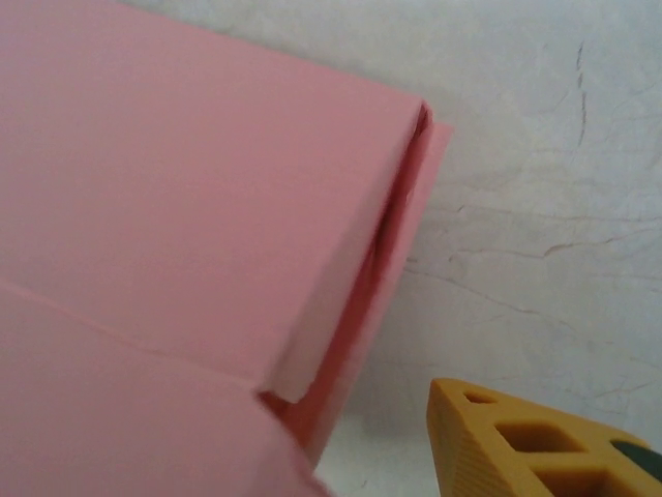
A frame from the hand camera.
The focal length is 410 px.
What is the depth value of the spot at pixel (403, 371)? (in centimeters)
Answer: Approx. 14.3 centimeters
What is the depth value of the spot at pixel (603, 49)? (in centimeters)
Answer: Approx. 16.5 centimeters
What is the depth value of the spot at pixel (414, 371)? (in centimeters)
Answer: Approx. 14.3 centimeters
What is the depth value of the spot at pixel (481, 475)? (in centimeters)
Answer: Approx. 6.3 centimeters
What is the depth value of the spot at pixel (419, 402)? (in centimeters)
Answer: Approx. 14.1 centimeters
What is the depth value of the spot at pixel (489, 39)? (in centimeters)
Answer: Approx. 16.8 centimeters
How far is the spot at pixel (493, 405) from where the picture was taken? (in centimeters)
Answer: Approx. 7.5 centimeters
